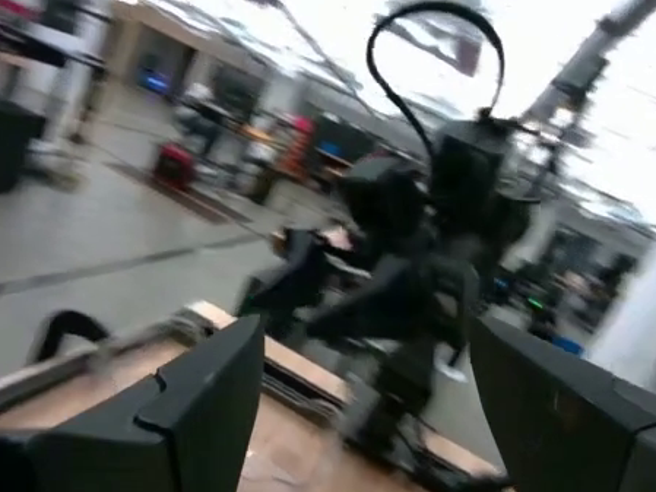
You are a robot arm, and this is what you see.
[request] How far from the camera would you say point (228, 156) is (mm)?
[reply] 5819 mm
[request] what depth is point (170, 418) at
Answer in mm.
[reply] 62 mm
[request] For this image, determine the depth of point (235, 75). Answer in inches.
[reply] 224.3 in
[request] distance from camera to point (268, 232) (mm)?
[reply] 5200 mm
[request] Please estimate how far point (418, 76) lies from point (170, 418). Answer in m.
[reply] 5.414 m
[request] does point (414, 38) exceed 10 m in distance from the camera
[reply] Nope
